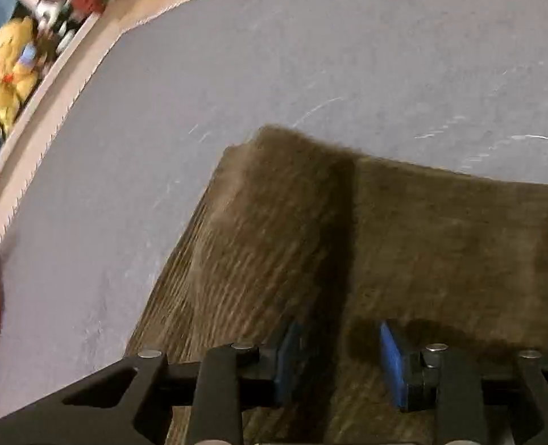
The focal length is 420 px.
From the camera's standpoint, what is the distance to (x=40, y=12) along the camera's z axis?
1.239m

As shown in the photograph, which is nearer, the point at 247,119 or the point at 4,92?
the point at 247,119

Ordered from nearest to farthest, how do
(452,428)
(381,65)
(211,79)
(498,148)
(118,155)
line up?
(452,428)
(498,148)
(381,65)
(211,79)
(118,155)

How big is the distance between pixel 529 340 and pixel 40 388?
584mm

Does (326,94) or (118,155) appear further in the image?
(118,155)

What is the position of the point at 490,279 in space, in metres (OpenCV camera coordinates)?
(0.078, 0.021, 0.139)

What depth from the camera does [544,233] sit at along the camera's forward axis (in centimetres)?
13.4

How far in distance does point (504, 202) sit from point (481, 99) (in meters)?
0.099

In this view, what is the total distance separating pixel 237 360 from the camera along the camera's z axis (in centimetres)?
9.6

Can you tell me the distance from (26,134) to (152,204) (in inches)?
42.28

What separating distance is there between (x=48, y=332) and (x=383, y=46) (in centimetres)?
55.7

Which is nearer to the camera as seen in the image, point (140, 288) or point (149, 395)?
point (149, 395)

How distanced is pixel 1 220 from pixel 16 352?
78.0 cm

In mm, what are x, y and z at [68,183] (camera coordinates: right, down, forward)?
(-429, -81, 807)

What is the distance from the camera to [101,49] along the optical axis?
1.269m

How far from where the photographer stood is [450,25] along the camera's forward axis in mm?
261

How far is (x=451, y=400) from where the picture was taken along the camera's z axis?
0.068 m

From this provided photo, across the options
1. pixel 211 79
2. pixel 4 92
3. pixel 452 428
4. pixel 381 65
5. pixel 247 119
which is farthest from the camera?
pixel 4 92

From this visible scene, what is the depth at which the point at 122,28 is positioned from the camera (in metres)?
1.274

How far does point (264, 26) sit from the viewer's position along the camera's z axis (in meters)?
0.476

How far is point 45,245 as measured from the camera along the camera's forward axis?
0.740 meters

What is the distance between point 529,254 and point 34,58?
5.262 feet

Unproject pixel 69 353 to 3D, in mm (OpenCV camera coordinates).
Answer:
(-252, 153, 455)
